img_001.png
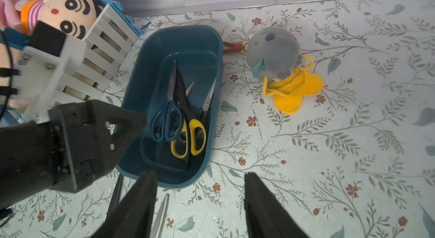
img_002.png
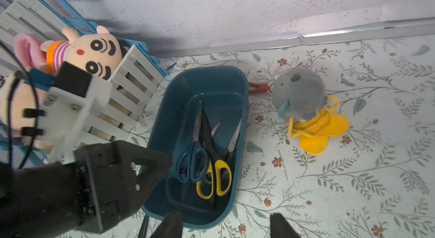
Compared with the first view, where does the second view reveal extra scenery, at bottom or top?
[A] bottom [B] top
[B] top
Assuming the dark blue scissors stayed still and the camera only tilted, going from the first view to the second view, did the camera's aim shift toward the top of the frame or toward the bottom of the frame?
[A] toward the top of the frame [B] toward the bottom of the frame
[A] toward the top of the frame
